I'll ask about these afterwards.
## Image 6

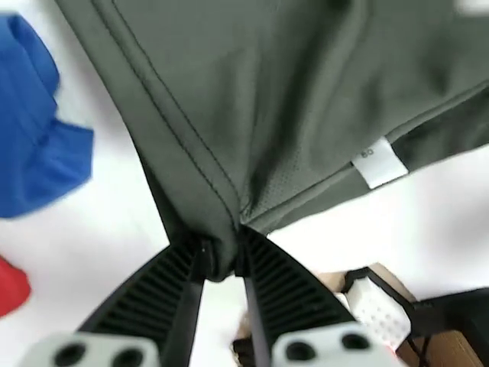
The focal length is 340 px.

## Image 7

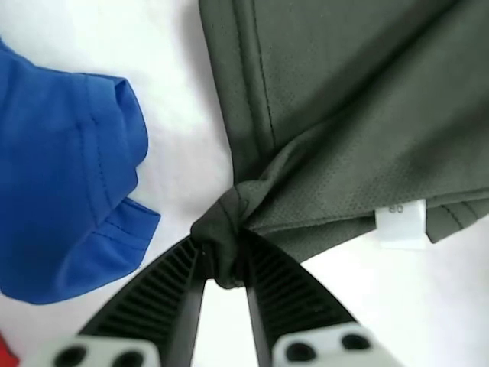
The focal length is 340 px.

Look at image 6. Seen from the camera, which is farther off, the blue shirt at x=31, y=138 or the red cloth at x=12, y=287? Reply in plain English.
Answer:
Looking at the blue shirt at x=31, y=138 and the red cloth at x=12, y=287, the one further back is the red cloth.
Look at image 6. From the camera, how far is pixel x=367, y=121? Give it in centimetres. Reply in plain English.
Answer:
In camera coordinates, pixel x=367, y=121 has a depth of 16.5 cm.
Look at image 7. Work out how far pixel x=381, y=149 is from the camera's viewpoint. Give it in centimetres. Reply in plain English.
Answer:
Pixel x=381, y=149 sits 12.5 cm from the camera.
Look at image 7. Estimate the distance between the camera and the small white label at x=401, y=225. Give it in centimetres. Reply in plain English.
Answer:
The small white label at x=401, y=225 sits 12.9 cm from the camera.
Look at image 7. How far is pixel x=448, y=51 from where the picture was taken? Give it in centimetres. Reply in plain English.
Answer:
In camera coordinates, pixel x=448, y=51 has a depth of 12.1 cm.
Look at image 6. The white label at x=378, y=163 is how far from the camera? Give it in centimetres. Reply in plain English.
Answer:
The white label at x=378, y=163 sits 17.9 cm from the camera.
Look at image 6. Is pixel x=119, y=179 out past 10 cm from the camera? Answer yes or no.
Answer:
yes
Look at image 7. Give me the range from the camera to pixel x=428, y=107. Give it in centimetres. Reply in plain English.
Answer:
From the lens, pixel x=428, y=107 is about 12.5 cm away.
